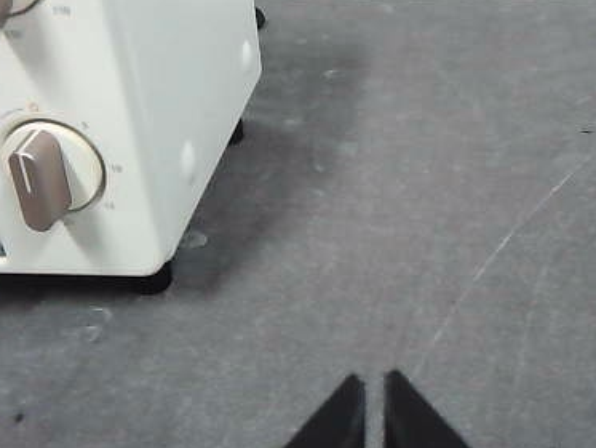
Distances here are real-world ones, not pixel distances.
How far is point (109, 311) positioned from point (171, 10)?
131mm

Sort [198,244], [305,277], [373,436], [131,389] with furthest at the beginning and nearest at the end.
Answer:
[198,244] → [305,277] → [131,389] → [373,436]

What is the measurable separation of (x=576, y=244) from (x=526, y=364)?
90 millimetres

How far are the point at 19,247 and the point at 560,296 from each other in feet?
0.745

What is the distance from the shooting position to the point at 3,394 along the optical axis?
29.0 cm

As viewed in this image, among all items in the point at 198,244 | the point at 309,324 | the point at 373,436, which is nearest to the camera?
the point at 373,436

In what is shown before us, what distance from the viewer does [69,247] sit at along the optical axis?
29.7cm

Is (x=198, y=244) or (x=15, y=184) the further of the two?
(x=198, y=244)

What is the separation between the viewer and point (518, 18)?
0.609 m

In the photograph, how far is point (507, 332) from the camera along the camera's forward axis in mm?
295

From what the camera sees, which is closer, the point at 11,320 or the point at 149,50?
the point at 149,50

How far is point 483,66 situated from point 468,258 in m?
0.241

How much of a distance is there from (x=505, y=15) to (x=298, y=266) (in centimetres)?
38.9

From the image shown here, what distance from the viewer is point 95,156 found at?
269 mm

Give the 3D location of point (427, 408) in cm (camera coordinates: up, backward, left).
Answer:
(-2.7, -10.4, -1.9)

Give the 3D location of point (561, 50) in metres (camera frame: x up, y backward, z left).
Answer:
(0.136, -0.545, -0.205)

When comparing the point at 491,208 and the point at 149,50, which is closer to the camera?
the point at 149,50

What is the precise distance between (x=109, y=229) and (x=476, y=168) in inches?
8.43

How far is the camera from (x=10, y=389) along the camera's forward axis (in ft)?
0.958

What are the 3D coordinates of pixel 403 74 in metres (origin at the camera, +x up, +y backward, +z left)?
(0.111, -0.527, -0.078)

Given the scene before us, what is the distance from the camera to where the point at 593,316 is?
0.298 meters

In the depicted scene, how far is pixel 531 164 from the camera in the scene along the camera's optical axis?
40.8cm

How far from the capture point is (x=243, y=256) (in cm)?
35.3
